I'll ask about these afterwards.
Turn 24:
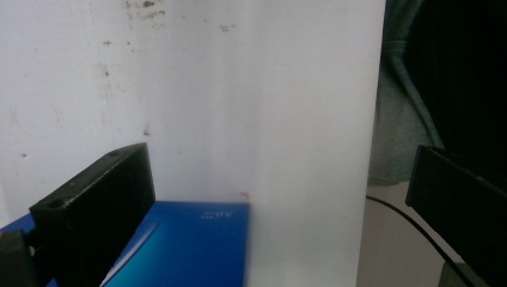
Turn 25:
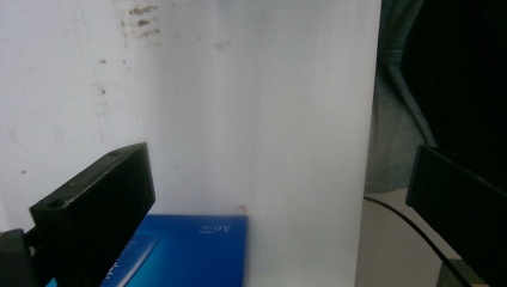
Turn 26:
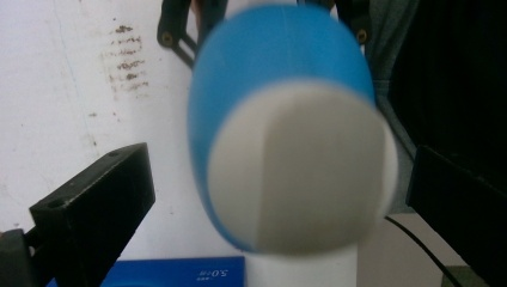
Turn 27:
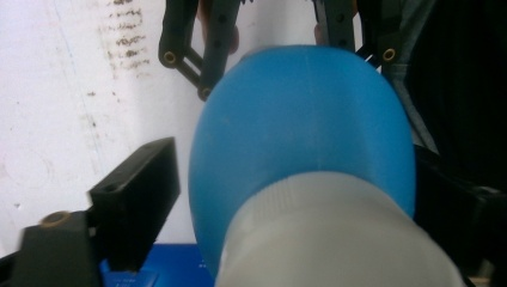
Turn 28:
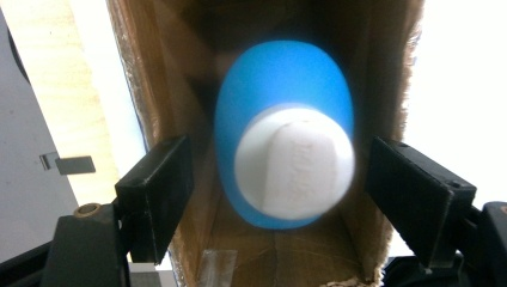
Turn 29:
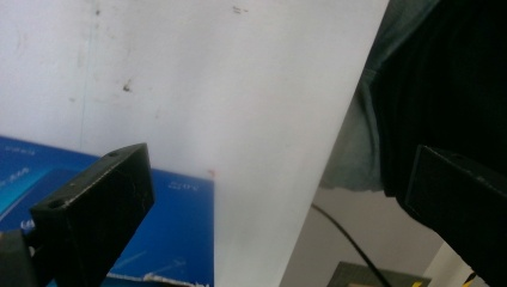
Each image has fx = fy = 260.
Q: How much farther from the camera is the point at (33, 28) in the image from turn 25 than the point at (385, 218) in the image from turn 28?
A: 17.4 centimetres
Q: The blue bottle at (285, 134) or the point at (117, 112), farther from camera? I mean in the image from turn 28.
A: the point at (117, 112)
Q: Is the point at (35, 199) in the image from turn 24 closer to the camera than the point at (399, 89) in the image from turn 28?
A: no
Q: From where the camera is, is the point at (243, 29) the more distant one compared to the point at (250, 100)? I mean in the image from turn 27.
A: yes
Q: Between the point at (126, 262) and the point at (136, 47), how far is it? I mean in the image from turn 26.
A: 25.3 centimetres
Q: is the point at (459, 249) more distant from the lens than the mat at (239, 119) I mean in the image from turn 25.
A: no
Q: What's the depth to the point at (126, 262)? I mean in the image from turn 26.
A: 31.8 centimetres
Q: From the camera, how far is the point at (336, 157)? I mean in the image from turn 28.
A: 6.5 centimetres
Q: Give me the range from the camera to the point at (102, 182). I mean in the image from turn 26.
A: 8.3 centimetres
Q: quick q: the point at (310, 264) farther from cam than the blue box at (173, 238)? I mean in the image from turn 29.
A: yes
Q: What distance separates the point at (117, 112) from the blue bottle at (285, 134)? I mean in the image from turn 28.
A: 26.0 centimetres
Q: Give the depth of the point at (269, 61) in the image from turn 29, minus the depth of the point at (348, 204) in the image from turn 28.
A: 14.4 centimetres
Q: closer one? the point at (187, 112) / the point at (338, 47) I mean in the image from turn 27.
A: the point at (338, 47)
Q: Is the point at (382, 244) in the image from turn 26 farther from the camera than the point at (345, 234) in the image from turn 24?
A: yes
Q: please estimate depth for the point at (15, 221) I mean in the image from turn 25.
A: 33.1 centimetres
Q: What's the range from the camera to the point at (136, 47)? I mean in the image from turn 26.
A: 25.8 centimetres
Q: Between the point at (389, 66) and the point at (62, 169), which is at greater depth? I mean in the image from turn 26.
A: the point at (389, 66)
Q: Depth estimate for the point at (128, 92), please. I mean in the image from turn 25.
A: 28.2 centimetres
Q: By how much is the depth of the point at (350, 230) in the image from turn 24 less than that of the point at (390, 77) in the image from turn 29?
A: 7.6 centimetres
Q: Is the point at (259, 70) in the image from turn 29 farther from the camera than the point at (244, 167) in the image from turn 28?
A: yes
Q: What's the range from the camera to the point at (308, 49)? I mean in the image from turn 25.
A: 26.7 centimetres
